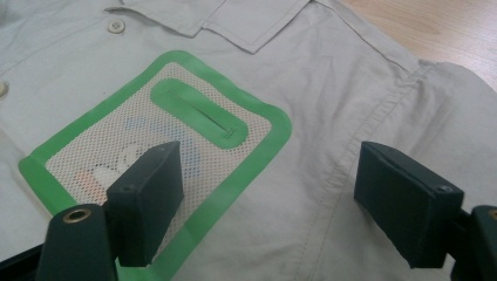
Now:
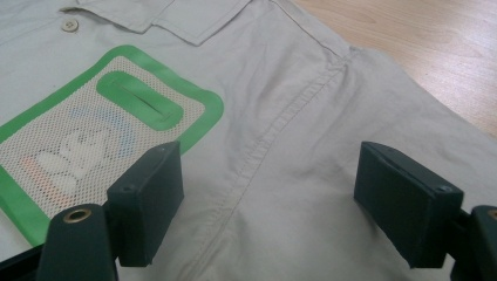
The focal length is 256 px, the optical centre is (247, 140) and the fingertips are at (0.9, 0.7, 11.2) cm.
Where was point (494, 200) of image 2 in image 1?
out of view
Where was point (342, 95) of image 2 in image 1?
[422, 114]
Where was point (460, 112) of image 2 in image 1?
out of view
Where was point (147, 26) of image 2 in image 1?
[197, 29]
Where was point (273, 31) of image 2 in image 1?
[334, 41]
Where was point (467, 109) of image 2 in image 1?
out of view
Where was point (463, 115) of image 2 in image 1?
out of view
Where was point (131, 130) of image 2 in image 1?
[195, 147]
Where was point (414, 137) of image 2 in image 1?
out of view
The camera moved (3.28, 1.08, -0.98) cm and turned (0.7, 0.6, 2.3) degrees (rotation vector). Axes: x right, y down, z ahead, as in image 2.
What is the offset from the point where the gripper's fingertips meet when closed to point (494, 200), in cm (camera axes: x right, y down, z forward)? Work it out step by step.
In image 1: out of view, so can't triangulate
Depth ≈ 10.7 cm
Right of the camera = (x - centre x) × depth / focal length = (494 - 247) × 10.7 / 256 = 10.3 cm
Down from the camera = (y - centre y) × depth / focal length = (200 - 140) × 10.7 / 256 = 2.5 cm
Offset = (right, down, depth) - fingertips = (10.3, 2.5, 10.7) - (0.9, 0.7, 11.2) = (9.4, 1.8, -0.5) cm
Would the fingertips close on that exact spot? no
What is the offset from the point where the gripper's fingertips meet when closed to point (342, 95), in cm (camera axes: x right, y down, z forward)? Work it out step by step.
In image 1: (422, 114)
Lens distortion: small
Without the rotation = (422, 114) rotated by (-0.7, -0.6, -2.3) degrees = (417, 110)
Disparity in x = 417 - 342 = 75 px
Pixels from centre = 417 - 247 = 170 px
Depth = (focal length × move right - pixels from centre × move ahead) / disparity = (256 × 3.28 - 170 × (-0.98)) / 75 = (839.68 - (-166.6)) / 75 = 1006.28 / 75 = 13.4 cm
Right of the camera = (x - centre x) × depth / focal length = (342 - 247) × 13.4 / 256 = 5.0 cm
Down from the camera = (y - centre y) × depth / focal length = (95 - 140) × 13.4 / 256 = -2.4 cm
Offset = (right, down, depth) - fingertips = (5.0, -2.4, 13.4) - (0.9, 0.7, 11.2) = (4.1, -3.1, 2.2) cm
Would the fingertips close on that exact spot? no
